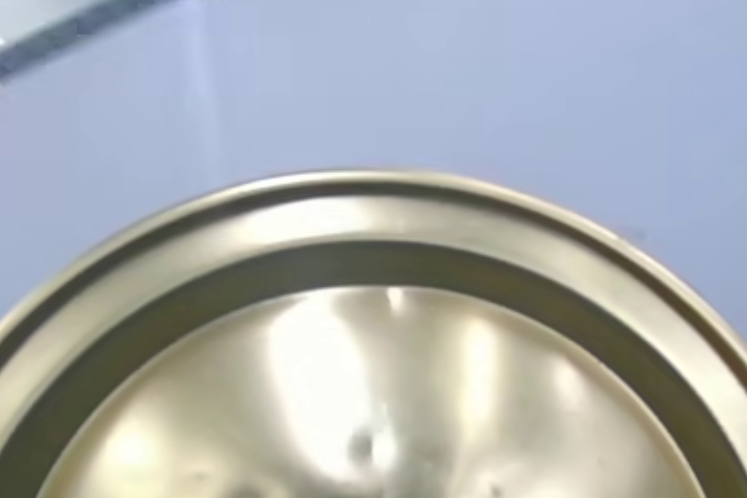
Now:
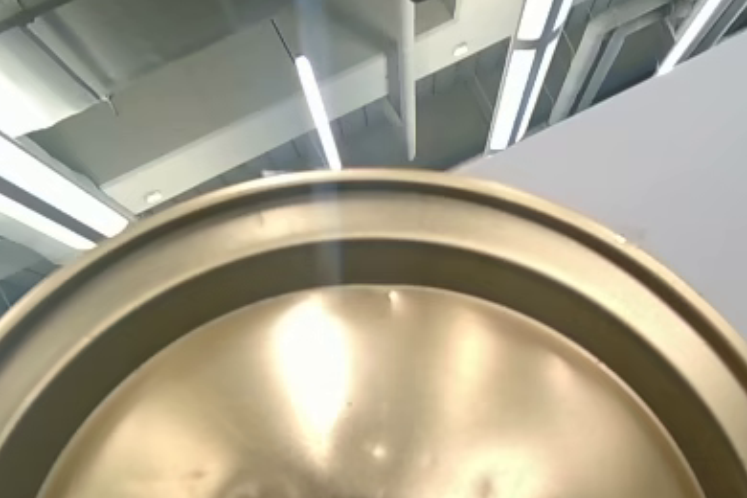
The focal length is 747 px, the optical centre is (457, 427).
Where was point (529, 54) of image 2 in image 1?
out of view
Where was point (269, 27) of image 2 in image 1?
out of view
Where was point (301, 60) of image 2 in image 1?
out of view
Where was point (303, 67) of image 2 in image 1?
out of view
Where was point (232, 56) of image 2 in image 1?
out of view
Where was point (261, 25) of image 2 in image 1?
out of view
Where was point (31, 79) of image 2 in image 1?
out of view
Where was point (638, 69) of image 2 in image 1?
out of view
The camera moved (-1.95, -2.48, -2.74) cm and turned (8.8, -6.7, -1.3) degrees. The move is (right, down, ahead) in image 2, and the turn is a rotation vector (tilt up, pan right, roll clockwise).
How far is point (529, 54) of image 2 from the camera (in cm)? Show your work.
Match in image 1: out of view, so can't triangulate
Estimated depth ≈ 235.0 cm
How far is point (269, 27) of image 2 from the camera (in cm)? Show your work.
Match in image 1: out of view, so can't triangulate
Estimated depth ≈ 241.4 cm
